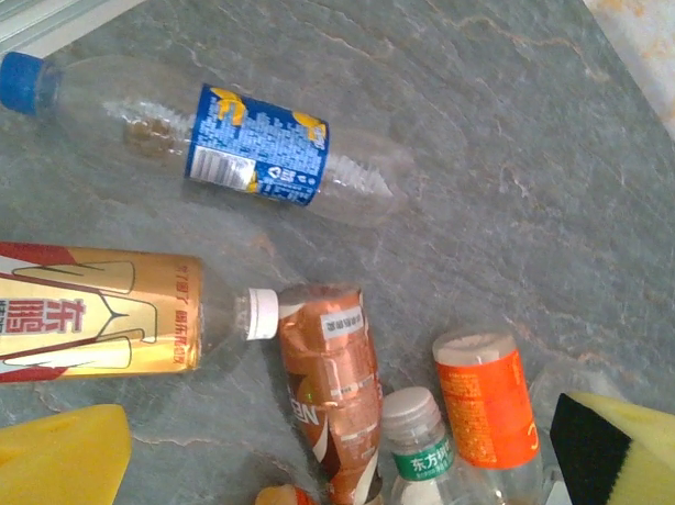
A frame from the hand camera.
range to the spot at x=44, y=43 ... 27 centimeters.
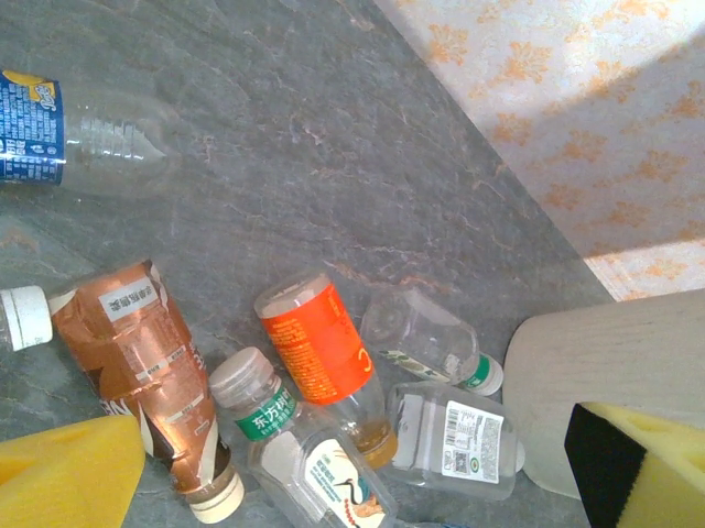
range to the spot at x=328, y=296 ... 30 centimeters.
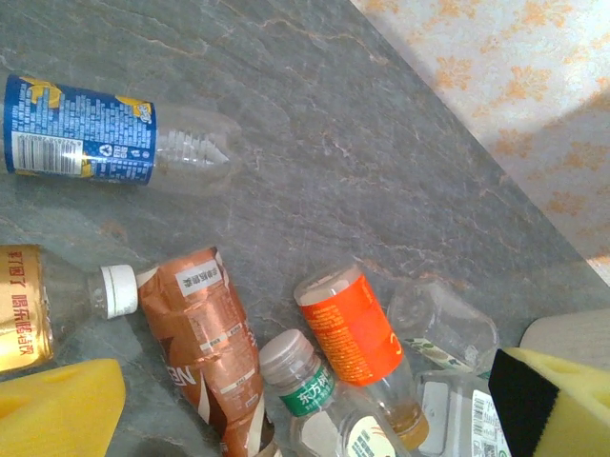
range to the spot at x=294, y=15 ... 43 centimeters.
